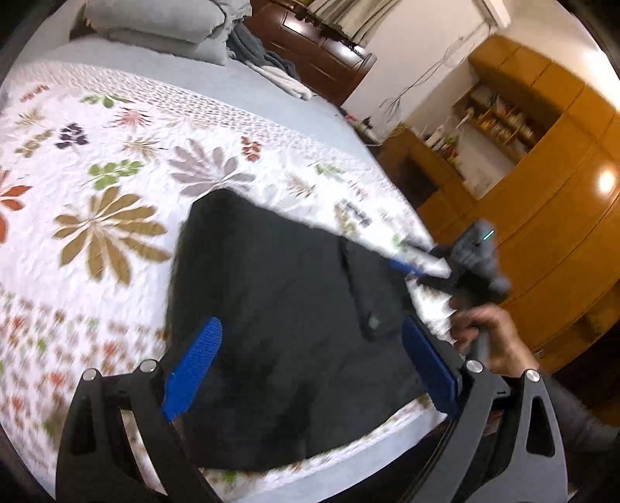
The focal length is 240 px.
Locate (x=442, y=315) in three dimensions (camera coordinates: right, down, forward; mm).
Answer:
(297, 137, 471)

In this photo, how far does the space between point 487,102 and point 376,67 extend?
1372 millimetres

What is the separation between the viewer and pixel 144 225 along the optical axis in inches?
8.32

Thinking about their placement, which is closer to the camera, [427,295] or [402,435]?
[402,435]

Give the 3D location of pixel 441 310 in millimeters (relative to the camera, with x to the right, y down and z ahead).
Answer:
(297, 128, 479)

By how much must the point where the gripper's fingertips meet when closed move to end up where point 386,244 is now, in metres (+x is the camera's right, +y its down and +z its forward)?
(0.167, -0.058, 0.381)

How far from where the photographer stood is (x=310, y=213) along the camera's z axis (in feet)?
1.361

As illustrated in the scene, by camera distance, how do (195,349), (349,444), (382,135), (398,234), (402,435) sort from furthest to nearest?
(382,135) > (398,234) > (402,435) > (349,444) > (195,349)

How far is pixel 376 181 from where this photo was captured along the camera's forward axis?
0.796 m

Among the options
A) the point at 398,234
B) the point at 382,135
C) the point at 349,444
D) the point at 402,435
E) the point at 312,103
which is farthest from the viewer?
the point at 382,135

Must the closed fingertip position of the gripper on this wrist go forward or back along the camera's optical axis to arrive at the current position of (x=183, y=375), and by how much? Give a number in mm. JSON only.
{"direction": "back", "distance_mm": 61}

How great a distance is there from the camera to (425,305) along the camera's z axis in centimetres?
44.9

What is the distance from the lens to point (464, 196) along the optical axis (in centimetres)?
150.4

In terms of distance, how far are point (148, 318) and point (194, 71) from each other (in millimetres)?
835

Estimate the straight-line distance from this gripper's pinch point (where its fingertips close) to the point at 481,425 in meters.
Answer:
0.103

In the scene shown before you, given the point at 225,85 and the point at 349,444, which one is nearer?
the point at 349,444

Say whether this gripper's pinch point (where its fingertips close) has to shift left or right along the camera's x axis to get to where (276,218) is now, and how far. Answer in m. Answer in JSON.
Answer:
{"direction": "left", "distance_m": 0.035}

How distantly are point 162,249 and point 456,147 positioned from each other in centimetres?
282.9

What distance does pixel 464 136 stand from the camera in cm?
199.7

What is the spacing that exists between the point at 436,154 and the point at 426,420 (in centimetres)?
207.1

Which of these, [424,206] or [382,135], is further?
[382,135]

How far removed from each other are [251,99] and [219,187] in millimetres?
536

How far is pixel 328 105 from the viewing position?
57.74 inches

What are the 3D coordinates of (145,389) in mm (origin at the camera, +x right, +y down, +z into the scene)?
(-51, 42, 51)

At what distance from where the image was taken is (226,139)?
434 millimetres

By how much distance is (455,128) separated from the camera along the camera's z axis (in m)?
1.963

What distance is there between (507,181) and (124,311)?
1.968m
